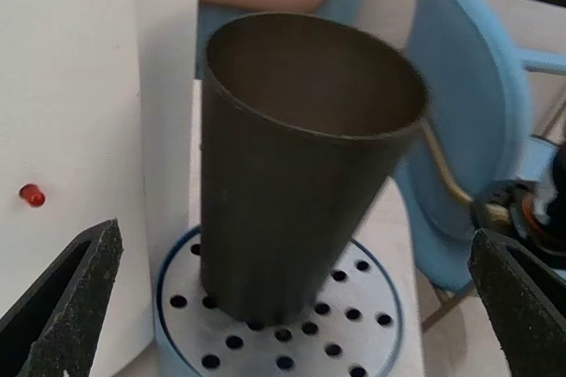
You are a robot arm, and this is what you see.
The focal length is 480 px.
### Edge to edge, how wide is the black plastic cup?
That'd be about 0.07 meters.

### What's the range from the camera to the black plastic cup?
It's about 0.21 meters away.

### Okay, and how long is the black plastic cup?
Estimated 0.12 meters.

